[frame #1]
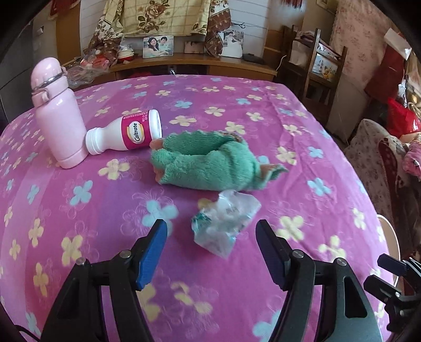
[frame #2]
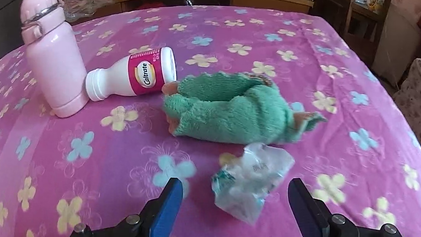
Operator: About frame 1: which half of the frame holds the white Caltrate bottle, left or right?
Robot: left
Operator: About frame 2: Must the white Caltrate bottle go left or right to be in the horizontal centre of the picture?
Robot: right
